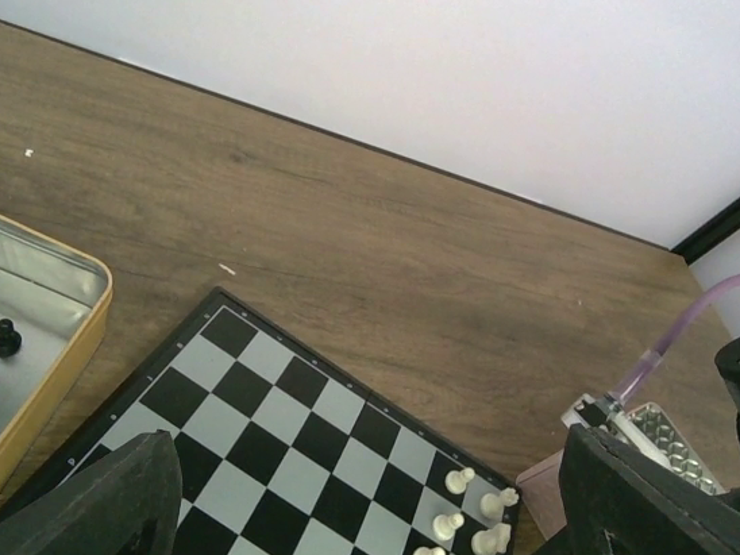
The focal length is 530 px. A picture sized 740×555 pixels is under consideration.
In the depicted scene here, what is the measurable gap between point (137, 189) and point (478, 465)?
35.7 centimetres

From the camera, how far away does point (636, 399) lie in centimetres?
57.3

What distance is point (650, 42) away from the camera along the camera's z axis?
606mm

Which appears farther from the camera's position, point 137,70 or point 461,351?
point 137,70

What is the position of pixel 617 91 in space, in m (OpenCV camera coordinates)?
(0.310, -0.233, 0.655)

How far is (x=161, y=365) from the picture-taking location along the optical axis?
343 millimetres

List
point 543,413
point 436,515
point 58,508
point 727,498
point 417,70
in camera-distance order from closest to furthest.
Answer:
point 58,508
point 727,498
point 436,515
point 543,413
point 417,70

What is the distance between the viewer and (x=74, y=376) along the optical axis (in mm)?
320

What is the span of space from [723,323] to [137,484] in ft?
2.94

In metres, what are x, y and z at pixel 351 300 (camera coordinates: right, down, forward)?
(-0.016, 0.021, 0.476)

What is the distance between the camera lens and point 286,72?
0.59m

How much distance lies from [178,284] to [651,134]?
64.4 centimetres

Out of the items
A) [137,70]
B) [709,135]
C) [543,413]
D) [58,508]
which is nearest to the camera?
[58,508]

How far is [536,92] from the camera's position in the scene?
645 millimetres

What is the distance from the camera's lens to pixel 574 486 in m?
0.09

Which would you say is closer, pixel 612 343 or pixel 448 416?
pixel 448 416

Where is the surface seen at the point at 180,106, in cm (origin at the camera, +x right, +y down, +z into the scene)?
(-19.4, -17.5, 53.6)

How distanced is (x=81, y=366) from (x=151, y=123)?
0.887 ft

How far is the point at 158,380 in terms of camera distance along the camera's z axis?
335 mm

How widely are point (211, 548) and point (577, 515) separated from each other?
260 mm

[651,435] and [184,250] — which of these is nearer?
[184,250]

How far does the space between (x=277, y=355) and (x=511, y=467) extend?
0.710ft

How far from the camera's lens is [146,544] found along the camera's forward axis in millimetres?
83
